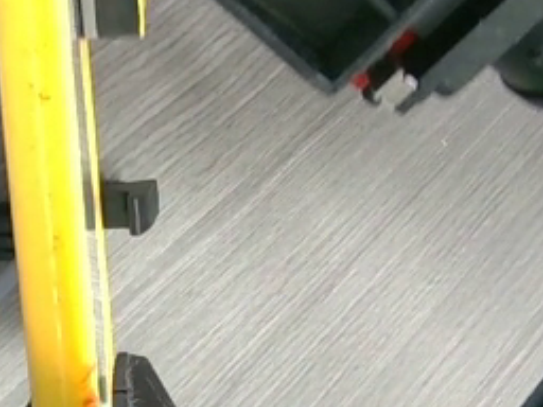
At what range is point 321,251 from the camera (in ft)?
1.248

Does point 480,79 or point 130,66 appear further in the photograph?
point 480,79

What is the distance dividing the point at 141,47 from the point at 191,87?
0.090 feet

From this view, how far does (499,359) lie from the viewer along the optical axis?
0.487 m

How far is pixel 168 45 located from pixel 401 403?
223 millimetres

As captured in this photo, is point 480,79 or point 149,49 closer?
point 149,49

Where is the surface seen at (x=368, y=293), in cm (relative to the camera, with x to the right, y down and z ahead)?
(4.4, 4.3, 40.5)

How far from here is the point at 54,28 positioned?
2.66 inches

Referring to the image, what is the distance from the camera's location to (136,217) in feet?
0.867

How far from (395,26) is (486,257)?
0.288m

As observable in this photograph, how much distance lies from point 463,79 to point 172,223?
140mm

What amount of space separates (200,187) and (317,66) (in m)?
0.127

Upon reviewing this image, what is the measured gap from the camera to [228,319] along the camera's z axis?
0.345 metres

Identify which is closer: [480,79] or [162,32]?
[162,32]

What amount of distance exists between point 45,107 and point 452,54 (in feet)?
0.515

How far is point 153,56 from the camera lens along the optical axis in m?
0.310

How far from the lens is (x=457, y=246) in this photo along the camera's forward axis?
45.0 cm

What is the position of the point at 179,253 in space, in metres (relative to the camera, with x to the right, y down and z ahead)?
(-0.036, 0.020, 0.325)

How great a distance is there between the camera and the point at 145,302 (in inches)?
12.42

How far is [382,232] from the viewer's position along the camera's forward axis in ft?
1.339

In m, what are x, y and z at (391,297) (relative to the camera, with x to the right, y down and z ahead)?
(0.056, 0.046, 0.418)
